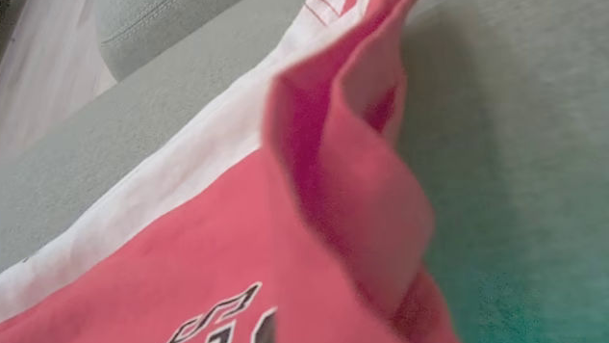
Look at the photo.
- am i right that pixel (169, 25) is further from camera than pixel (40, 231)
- Yes
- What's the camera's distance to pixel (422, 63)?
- 13.3 cm
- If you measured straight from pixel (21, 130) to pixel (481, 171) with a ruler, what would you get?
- 188.0 cm
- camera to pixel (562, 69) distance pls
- 10.2 cm
